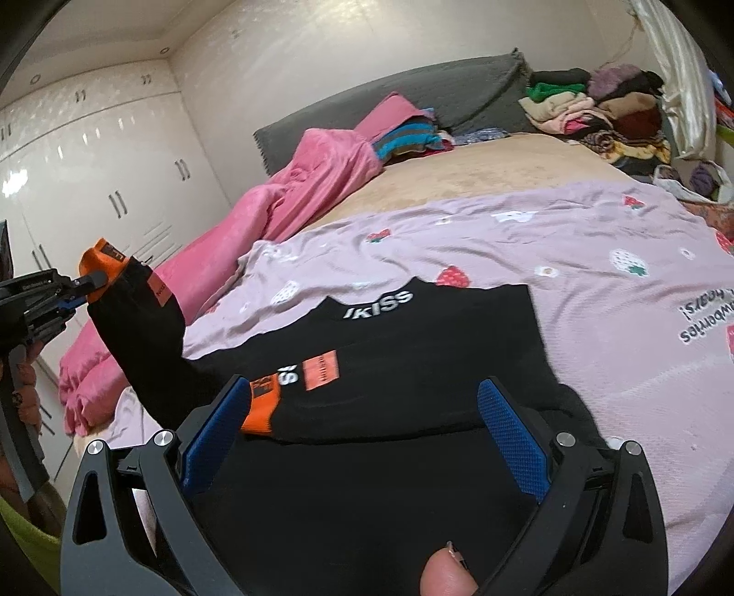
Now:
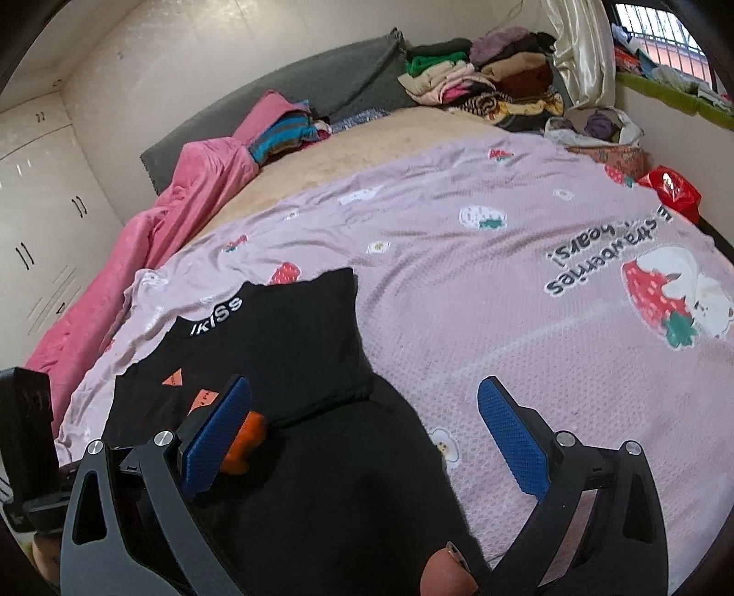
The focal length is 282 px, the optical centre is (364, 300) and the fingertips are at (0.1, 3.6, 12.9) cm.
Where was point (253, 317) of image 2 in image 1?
[431, 314]
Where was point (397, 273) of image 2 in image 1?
[569, 300]
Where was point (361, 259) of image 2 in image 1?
[534, 279]
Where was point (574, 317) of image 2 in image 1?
[697, 363]
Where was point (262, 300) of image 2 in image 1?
[439, 299]
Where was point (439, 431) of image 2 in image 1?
[615, 439]
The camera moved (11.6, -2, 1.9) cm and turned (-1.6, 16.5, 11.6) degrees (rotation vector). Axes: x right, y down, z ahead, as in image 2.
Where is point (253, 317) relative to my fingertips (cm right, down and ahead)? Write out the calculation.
Match in image 1: (431, 314)
Lens distortion: too large to triangulate
Estimated depth ≈ 31.8 cm
Right of the camera ≈ -13.3 cm
Down from the camera ≈ 2.0 cm
From the fingertips = (right, down, depth) - fingertips = (-13.3, 2.0, 31.8) - (0.1, 3.6, 12.9) = (-13.4, -1.6, 18.9) cm
Between the fingers? no
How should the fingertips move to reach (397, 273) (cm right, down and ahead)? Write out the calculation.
Match in image 1: (569, 300)
Lens distortion: too large to triangulate
Estimated depth ≈ 30.7 cm
Right of the camera = (x - centre x) * depth / focal length = (397 - 364) * 30.7 / 282 = 3.6 cm
Down from the camera = (y - centre y) * depth / focal length = (273 - 300) * 30.7 / 282 = -2.9 cm
From the fingertips = (right, down, depth) - fingertips = (3.6, -2.9, 30.7) - (0.1, 3.6, 12.9) = (3.5, -6.5, 17.8) cm
Between the fingers? no
